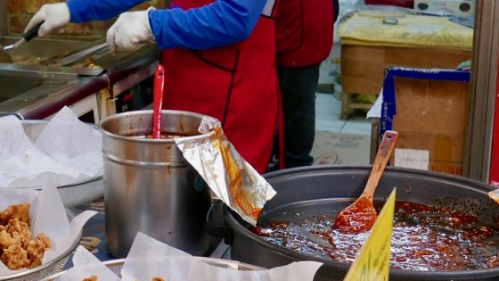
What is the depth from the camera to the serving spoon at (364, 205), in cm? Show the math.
Opposite edges: (397, 133), (339, 232)
Physical size across the line of sight ≈ 20.3 cm
Apparent size = √((397 − 339)² + (232 − 133)²) = 115 px
Focal length ≈ 920 px
Distance = focal length × physical size ÷ apparent size = 920 × 20.3 ÷ 115 = 162.4 cm
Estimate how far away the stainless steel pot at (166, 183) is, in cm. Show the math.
Opposite edges: (124, 112), (123, 257)
Physical size across the line of sight ≈ 24.2 cm
Apparent size = √((124 − 123)² + (257 − 112)²) = 145 px
Distance = focal length × physical size ÷ apparent size = 920 × 24.2 ÷ 145 = 153.5 cm
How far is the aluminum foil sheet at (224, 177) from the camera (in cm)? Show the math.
Opposite edges: (181, 137), (255, 224)
Physical size across the line of sight ≈ 18.8 cm
Apparent size = √((255 − 181)² + (224 − 137)²) = 114 px
Distance = focal length × physical size ÷ apparent size = 920 × 18.8 ÷ 114 = 151.7 cm
